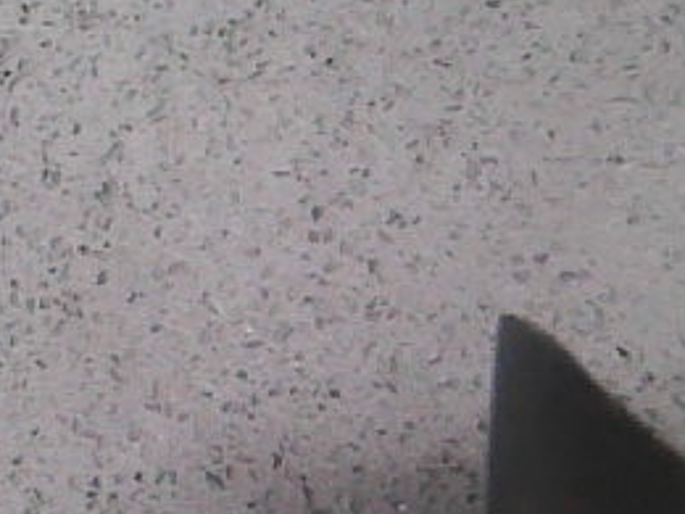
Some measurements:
The real-world distance between the spot at pixel [602, 138] and the spot at pixel [330, 159] is approximately 5.4 cm.
The real-world distance between the spot at pixel [401, 341] and the spot at pixel [256, 90] is approximately 5.9 cm.
The real-world distance between the spot at pixel [580, 391] and the spot at pixel [665, 504] is approximately 1.8 cm.
The spot at pixel [401, 341] appears at a camera distance of 24.5 cm.
